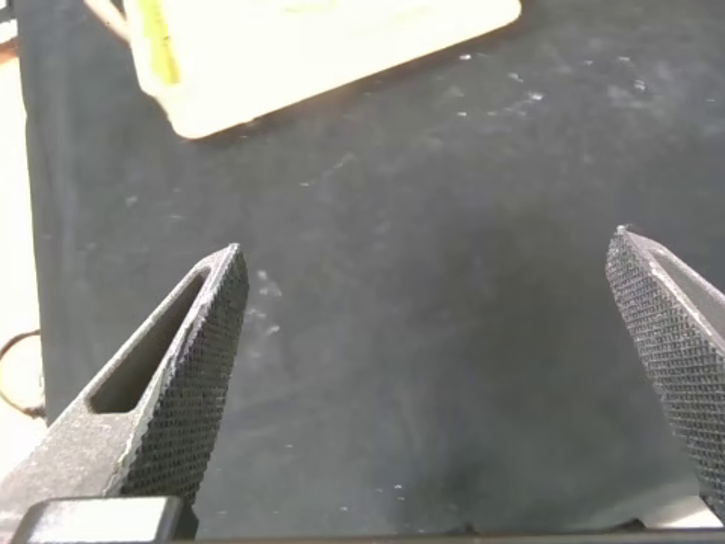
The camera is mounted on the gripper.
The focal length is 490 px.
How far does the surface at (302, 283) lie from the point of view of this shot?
Approx. 17.5 in
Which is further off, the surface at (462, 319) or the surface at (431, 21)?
The surface at (431, 21)
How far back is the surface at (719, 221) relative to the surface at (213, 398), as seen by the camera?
Approx. 11.9 in
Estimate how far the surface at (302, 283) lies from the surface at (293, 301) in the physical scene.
Approx. 0.7 in
